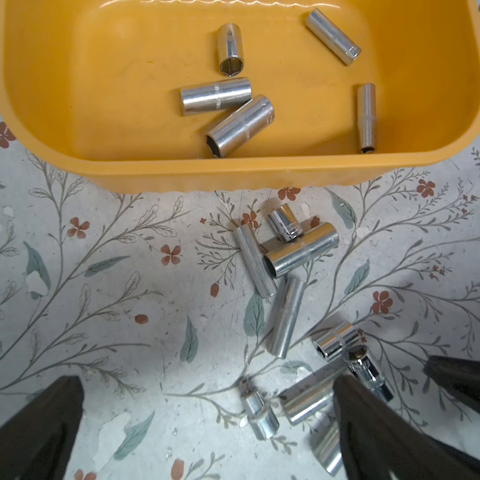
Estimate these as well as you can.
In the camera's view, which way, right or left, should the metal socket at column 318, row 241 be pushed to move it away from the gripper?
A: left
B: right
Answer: B
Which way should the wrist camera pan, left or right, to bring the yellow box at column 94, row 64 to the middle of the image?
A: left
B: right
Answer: A
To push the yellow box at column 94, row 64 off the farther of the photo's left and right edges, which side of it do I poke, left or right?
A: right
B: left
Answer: B
